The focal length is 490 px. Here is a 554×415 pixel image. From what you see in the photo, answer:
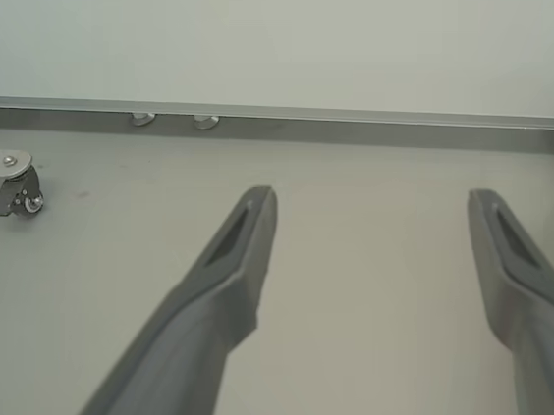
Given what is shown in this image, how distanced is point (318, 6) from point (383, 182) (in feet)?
0.746

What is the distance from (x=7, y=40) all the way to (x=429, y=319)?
22.66 inches

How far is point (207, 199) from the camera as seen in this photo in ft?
2.018

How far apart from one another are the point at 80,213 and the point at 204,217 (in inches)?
6.16

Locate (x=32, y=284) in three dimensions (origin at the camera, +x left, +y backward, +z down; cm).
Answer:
(25.9, -57.0, 8.1)

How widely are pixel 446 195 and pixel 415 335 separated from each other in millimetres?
185

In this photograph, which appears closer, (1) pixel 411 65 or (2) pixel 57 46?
(1) pixel 411 65

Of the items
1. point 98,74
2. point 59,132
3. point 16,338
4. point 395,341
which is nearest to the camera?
point 395,341

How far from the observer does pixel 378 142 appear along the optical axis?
0.639 metres

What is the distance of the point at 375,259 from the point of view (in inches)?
20.53

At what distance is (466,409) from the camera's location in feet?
1.342

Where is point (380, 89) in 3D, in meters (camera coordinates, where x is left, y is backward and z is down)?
(-0.120, -0.540, -0.137)

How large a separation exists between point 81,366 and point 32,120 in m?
0.430

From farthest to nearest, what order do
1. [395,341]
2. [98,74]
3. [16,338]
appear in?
[98,74] > [16,338] > [395,341]

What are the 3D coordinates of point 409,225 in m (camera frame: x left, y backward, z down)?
(-0.152, -0.542, 0.021)

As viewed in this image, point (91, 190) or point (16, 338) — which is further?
point (91, 190)

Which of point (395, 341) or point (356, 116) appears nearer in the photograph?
point (395, 341)

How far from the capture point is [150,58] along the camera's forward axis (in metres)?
0.578

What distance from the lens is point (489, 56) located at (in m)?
0.477

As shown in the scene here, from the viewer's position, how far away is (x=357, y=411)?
0.426 m

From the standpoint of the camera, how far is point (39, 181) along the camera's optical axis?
2.230 feet

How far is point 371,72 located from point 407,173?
0.468 feet

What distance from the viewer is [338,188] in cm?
59.4
